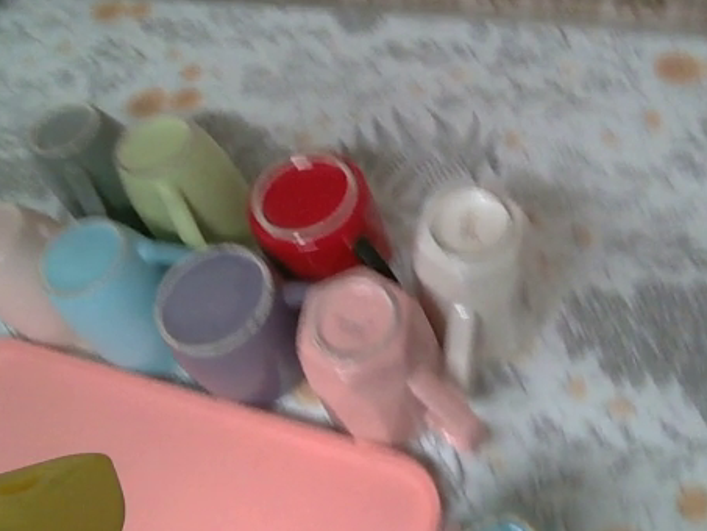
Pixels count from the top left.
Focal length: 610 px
If this photo were rotated 360 degrees, which side would the blue mug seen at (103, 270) be on, right or left?
(A) right
(B) left
Answer:
B
To widen the gap between the handle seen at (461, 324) and the blue mug by nudging only the blue mug, which side of the blue mug do you touch, left or right, in the camera's view?
(A) left
(B) right
Answer:
B
